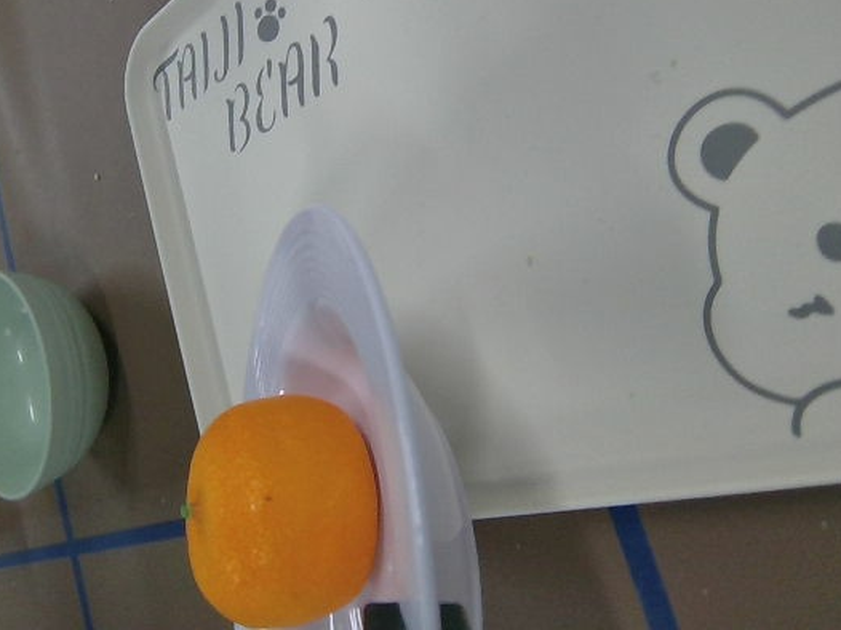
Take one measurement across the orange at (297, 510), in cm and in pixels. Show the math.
Actual size ≈ 5.4 cm
Edge pixels: (184, 510), (378, 510)
Apparent size = 378 − 184 = 194 px
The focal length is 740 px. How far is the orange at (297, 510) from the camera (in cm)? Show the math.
Distance from the camera = focal length × actual size ÷ apparent size = 740 × 5.4 ÷ 194 = 20.6 cm
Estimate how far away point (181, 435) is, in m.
0.415
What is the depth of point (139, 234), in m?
0.431
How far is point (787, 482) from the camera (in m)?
0.206
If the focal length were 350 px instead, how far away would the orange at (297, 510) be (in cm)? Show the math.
Distance from the camera = focal length × actual size ÷ apparent size = 350 × 5.4 ÷ 194 = 9.7 cm
